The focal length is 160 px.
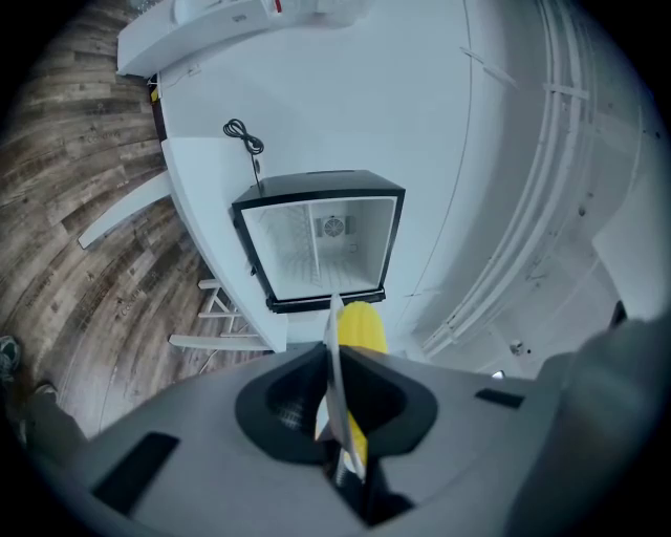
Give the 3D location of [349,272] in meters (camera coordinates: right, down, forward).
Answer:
(0.069, 0.014, 0.704)

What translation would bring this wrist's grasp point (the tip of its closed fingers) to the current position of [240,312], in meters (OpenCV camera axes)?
(-0.309, 0.085, 0.348)

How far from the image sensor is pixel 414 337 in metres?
2.90

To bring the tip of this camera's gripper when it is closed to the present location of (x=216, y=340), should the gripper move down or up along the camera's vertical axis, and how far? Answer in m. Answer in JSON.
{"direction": "down", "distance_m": 0.324}

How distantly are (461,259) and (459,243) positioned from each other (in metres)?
0.29

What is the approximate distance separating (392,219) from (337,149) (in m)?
0.58

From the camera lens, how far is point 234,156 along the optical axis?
14.91 inches

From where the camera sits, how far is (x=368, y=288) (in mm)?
636

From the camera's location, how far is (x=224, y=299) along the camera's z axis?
4.094 ft

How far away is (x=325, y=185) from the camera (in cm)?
40.2

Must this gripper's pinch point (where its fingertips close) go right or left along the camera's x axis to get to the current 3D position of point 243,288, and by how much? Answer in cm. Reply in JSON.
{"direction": "left", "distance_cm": 27.6}

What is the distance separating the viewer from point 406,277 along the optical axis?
5.494 ft

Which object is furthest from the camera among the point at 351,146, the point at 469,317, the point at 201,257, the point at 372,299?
the point at 469,317

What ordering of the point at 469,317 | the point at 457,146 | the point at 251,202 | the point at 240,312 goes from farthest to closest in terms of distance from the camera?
the point at 469,317, the point at 457,146, the point at 240,312, the point at 251,202

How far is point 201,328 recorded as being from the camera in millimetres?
955

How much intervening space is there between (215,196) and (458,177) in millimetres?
1541

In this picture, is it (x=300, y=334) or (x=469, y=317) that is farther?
(x=300, y=334)

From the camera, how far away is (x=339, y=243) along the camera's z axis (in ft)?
2.37

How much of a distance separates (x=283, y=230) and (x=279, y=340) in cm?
50.1

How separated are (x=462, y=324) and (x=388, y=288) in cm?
123.5

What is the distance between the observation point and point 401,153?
83.6 cm

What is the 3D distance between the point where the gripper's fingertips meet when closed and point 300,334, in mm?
2474

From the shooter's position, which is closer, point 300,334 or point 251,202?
point 251,202

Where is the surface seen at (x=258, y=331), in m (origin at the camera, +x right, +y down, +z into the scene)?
(-0.279, 0.232, 0.528)

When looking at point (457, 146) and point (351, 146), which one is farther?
point (457, 146)

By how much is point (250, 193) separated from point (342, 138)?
1.996 feet

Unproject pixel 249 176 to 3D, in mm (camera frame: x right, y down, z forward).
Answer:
(-310, -336, 488)
